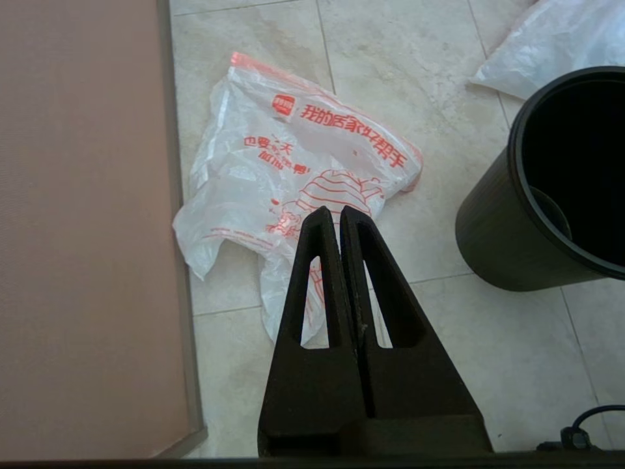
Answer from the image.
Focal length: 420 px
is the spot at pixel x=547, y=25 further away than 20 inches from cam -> yes
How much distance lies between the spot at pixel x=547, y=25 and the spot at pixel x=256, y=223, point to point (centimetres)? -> ~61.6 centimetres
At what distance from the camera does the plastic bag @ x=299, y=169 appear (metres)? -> ~0.731 metres
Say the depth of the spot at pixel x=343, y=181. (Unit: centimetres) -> ~69.1 centimetres
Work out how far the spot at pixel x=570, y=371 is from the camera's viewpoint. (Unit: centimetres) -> ~66.7 centimetres
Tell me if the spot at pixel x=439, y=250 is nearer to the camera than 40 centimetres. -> no
